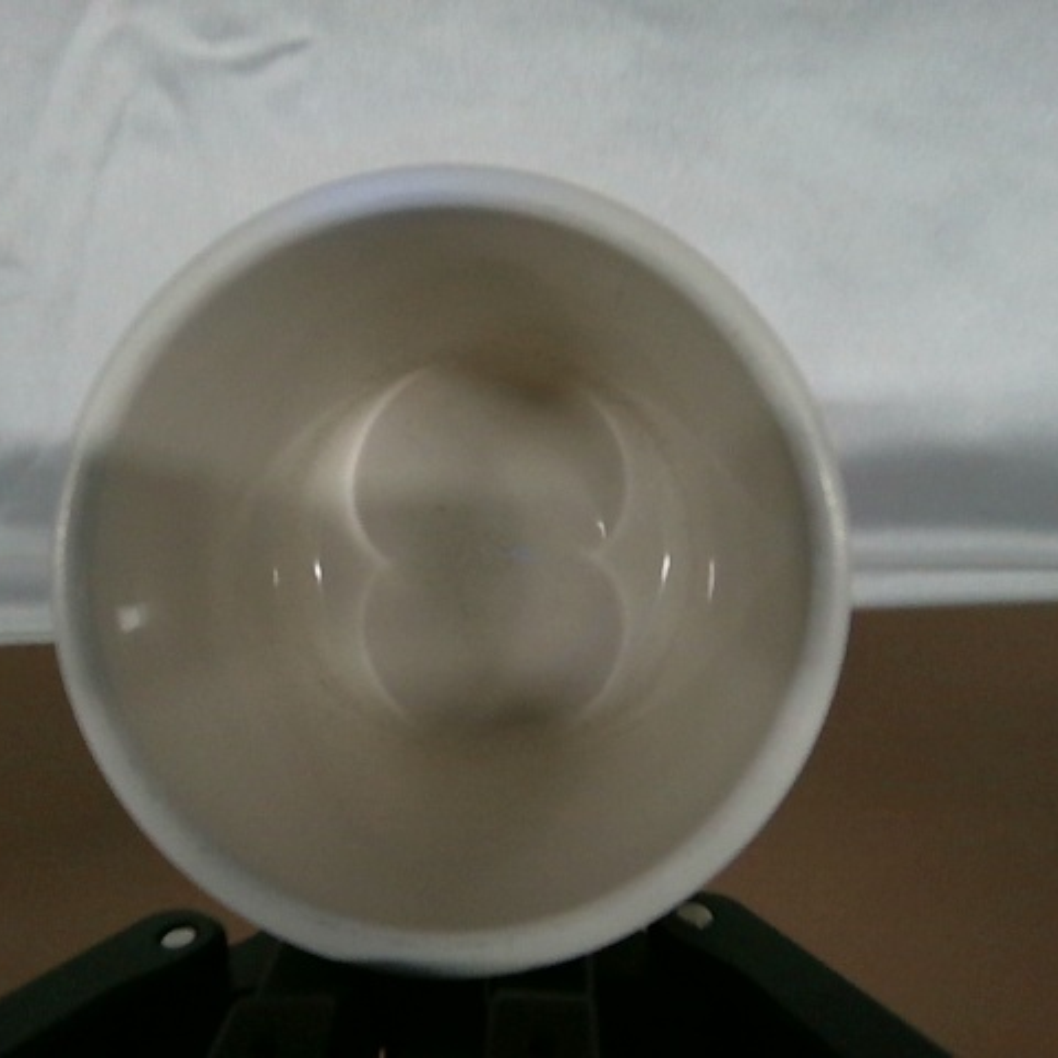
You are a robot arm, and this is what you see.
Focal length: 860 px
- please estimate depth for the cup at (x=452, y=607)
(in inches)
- About 7 inches from the camera.
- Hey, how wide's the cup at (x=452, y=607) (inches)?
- Looks like 4 inches.
